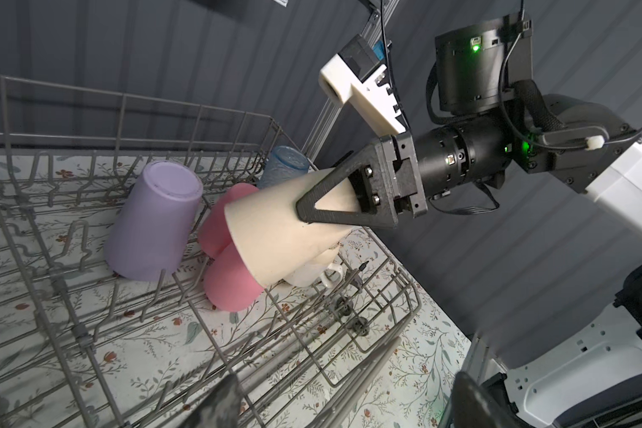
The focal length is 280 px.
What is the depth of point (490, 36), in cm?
22.2
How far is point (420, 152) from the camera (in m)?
0.252
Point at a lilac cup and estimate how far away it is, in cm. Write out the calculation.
Position in the image: (144, 248)
Endpoints: (131, 278), (181, 165)
Size in the image = sqrt((181 - 131)^2 + (278 - 165)^2) = 124 px
Physical size ≈ 14.7 cm
Depth = focal length * physical size / size in the image = 280 * 14.7 / 124 = 33.2 cm
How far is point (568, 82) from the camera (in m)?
0.578
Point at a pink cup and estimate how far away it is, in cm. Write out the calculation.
Position in the image: (234, 288)
Endpoints: (214, 261), (246, 308)
Size in the image = sqrt((246 - 214)^2 + (308 - 261)^2) = 57 px
Physical size ≈ 7.3 cm
Depth = focal length * physical size / size in the image = 280 * 7.3 / 57 = 35.9 cm
